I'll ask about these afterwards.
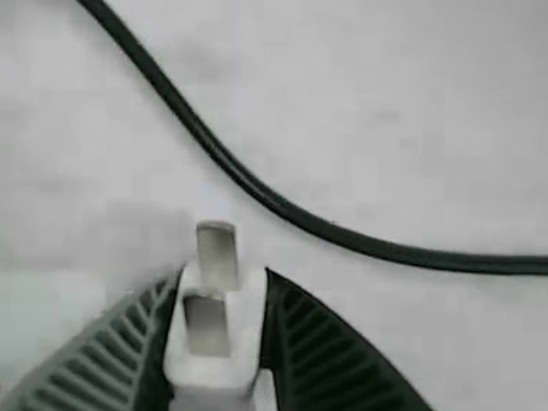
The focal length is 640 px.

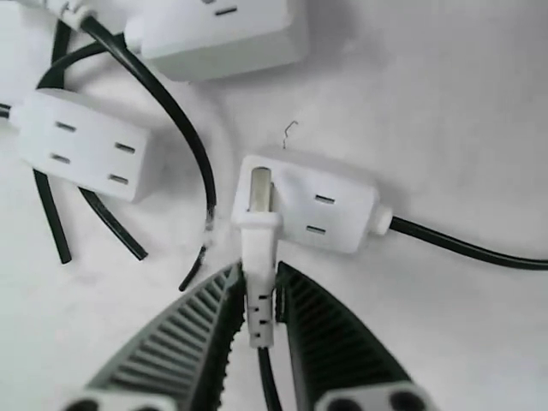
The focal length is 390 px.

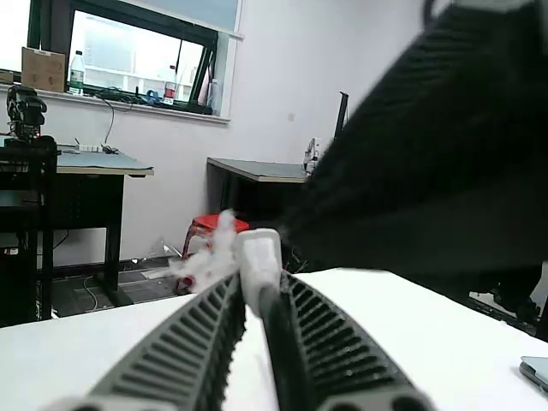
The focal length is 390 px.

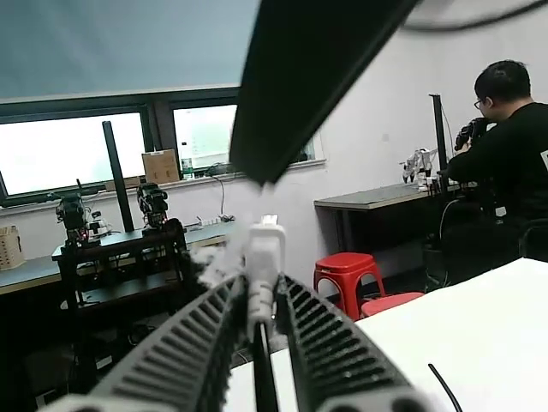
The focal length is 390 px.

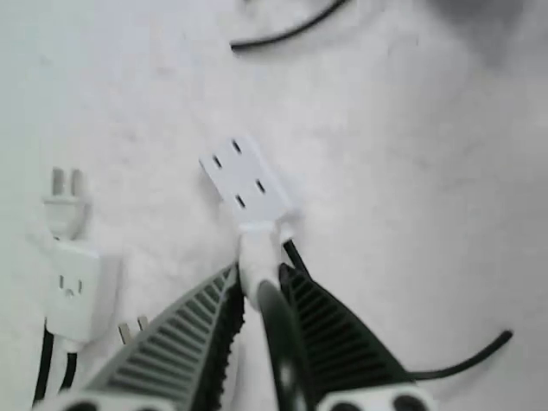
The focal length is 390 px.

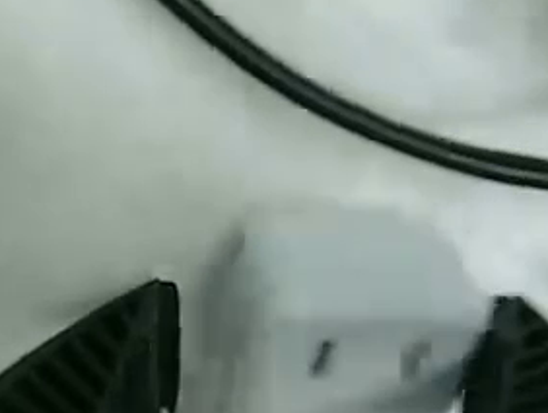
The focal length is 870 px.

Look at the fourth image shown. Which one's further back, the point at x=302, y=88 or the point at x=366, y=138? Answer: The point at x=366, y=138.
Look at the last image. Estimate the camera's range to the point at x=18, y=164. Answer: 10.7 centimeters.
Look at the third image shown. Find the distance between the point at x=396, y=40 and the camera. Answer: 305.4 centimeters.
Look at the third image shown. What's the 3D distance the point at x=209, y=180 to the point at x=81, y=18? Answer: 113.8 centimeters.
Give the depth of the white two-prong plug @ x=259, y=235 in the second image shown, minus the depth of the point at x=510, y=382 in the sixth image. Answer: 2.2 centimeters.
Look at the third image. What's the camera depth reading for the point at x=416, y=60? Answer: 9.3 centimeters.
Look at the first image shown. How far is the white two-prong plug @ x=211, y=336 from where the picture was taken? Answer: 10.8 centimeters.
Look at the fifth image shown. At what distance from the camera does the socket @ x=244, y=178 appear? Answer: 18.8 centimeters.
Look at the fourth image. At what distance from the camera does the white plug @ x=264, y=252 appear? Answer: 12.6 centimeters.
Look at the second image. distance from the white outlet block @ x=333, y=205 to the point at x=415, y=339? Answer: 7.7 centimeters.
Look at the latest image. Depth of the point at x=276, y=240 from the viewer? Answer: 11.3 centimeters.
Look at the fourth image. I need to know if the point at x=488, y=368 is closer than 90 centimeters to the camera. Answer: Yes.
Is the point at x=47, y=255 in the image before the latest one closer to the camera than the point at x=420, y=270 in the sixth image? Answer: No.
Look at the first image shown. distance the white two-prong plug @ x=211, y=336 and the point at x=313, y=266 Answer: 3.3 centimeters.
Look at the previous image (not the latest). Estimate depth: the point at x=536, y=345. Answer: 16.2 centimeters.
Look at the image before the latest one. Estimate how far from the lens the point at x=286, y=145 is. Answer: 19.6 centimeters.
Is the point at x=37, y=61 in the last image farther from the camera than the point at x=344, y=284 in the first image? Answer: No.
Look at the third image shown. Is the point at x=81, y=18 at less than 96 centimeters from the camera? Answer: No.
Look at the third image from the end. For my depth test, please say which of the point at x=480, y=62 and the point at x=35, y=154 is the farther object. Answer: The point at x=480, y=62.
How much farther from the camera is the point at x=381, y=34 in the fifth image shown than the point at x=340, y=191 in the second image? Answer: 4.5 centimeters.
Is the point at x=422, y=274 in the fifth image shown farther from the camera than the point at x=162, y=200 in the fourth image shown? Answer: No.
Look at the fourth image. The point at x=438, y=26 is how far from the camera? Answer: 218.1 centimeters.
